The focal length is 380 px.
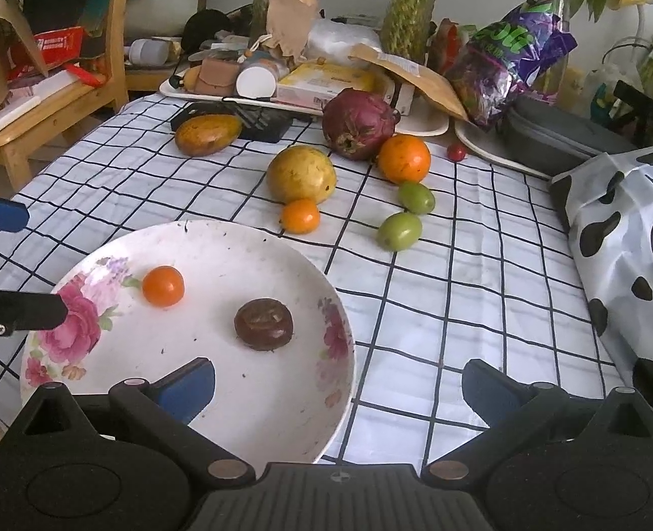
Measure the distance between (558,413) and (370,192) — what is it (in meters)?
0.31

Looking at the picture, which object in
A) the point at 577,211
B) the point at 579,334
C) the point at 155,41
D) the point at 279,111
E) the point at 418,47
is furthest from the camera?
the point at 155,41

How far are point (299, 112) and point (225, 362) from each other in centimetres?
35.0

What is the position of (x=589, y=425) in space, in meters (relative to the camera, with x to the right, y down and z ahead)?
(0.055, 0.034, 0.060)

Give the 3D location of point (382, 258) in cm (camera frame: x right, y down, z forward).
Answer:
(4.4, -0.5, 29.8)

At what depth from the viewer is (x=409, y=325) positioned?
0.25 m

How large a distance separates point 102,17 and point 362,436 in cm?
100.9

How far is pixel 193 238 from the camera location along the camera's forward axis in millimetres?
261

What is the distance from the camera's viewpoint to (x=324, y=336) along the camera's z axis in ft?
0.73

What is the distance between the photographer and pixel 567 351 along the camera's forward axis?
0.803 feet

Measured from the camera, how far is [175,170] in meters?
0.37

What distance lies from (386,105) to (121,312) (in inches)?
12.31

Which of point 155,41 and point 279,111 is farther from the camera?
point 155,41

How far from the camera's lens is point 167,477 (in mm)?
51

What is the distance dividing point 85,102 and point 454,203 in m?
0.83

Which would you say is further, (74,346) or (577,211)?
(577,211)

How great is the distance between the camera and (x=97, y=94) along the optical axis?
2.355 ft

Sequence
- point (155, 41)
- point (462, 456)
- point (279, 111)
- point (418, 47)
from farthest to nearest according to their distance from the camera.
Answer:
point (155, 41), point (418, 47), point (279, 111), point (462, 456)

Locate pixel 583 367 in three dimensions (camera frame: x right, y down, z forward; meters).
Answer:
(0.198, 0.078, 0.235)

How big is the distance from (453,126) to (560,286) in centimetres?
29.0

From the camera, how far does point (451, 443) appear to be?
0.20 meters

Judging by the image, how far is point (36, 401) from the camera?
67 millimetres

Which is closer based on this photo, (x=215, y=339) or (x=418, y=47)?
(x=215, y=339)
